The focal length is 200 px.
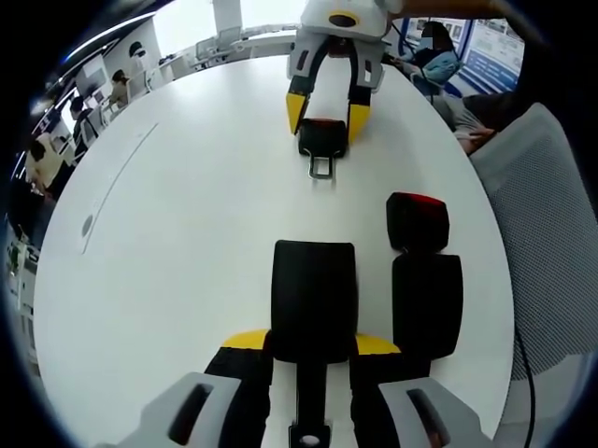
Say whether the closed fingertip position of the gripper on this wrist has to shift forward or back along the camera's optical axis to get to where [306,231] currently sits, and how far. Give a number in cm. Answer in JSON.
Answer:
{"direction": "forward", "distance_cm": 4.8}

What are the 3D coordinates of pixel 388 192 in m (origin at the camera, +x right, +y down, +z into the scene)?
(0.081, -0.046, 0.180)

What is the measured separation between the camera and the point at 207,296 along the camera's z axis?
141mm

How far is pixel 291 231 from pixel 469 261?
7.07 inches

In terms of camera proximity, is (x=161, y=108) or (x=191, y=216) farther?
(x=161, y=108)

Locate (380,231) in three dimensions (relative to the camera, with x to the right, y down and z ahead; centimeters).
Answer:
(6.4, -0.7, 16.3)

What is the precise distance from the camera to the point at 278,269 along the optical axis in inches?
4.42

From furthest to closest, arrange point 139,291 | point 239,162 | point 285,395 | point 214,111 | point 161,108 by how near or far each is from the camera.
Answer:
point 161,108 → point 214,111 → point 239,162 → point 139,291 → point 285,395

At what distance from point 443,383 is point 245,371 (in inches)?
6.39

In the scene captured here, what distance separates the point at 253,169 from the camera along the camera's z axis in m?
0.19

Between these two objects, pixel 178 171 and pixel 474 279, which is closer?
pixel 474 279

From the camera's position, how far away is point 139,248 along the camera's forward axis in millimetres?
158

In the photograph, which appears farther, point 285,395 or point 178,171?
point 178,171

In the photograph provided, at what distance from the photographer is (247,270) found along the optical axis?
0.492ft

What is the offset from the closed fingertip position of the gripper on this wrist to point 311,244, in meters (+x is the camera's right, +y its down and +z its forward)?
(-0.001, -0.055, 0.002)

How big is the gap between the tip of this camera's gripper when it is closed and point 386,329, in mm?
59

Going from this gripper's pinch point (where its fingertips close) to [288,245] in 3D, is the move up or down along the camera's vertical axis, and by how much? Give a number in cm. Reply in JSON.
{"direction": "up", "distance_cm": 5.5}

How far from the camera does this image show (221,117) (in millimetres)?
251

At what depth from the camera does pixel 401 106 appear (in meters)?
0.27

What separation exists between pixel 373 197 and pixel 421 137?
15.8cm

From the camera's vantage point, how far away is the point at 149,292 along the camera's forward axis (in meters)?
0.14

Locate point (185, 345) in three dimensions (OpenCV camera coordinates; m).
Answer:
(-0.099, 0.087, 0.122)

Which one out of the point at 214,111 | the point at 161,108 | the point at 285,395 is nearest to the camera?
the point at 285,395

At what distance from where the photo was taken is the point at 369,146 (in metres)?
0.21

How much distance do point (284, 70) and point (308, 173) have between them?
380 mm

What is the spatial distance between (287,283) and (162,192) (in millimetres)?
199
